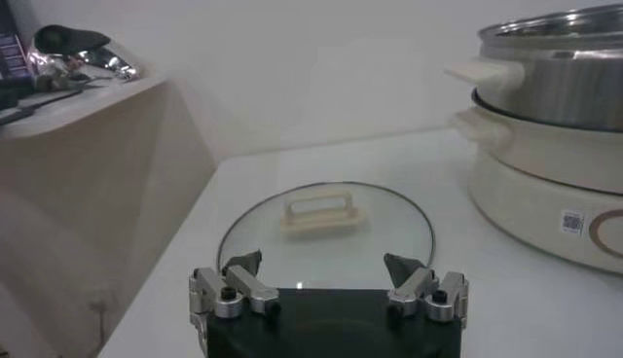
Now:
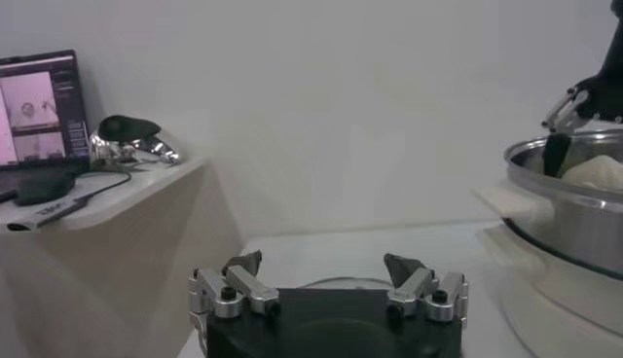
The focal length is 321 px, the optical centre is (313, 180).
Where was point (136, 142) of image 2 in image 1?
[84, 55]
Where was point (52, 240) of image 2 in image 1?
[7, 178]
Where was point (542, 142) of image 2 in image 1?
[516, 25]
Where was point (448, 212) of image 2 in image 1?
[420, 121]
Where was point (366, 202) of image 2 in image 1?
[339, 115]
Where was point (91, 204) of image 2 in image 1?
[38, 114]
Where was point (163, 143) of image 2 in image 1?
[116, 57]
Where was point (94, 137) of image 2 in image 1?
[33, 54]
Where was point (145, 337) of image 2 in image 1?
[126, 268]
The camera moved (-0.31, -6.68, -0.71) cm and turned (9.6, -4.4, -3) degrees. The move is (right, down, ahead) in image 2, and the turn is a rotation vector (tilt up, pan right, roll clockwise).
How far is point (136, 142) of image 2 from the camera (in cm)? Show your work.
In image 1: (84, 55)
Lens distortion: small
With the camera's turn undone = (84, 55) rotated by (-9.6, 4.4, 3) degrees = (134, 108)
Parallax in y = 108 - 142 = -34 px
Pixels from centre = 108 - 180 = -72 px
Depth = (focal length * move down - pixels from centre * move ahead) / parallax = (321 * (-6.68) - (-72) * (-0.71)) / (-34) = (-2144.28 - 51.12) / (-34) = -2195.4 / (-34) = 64.6 cm
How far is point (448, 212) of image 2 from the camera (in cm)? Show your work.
In image 1: (420, 121)
Lens distortion: small
With the camera's turn undone = (420, 121) rotated by (-9.6, 4.4, 3) degrees = (448, 181)
Parallax in y = 181 - 212 = -31 px
Pixels from centre = 181 - 180 = 1 px
Depth = (focal length * move down - pixels from centre * move ahead) / parallax = (321 * (-6.68) - 1 * (-0.71)) / (-31) = (-2144.28 - (-0.71)) / (-31) = -2143.57 / (-31) = 69.1 cm
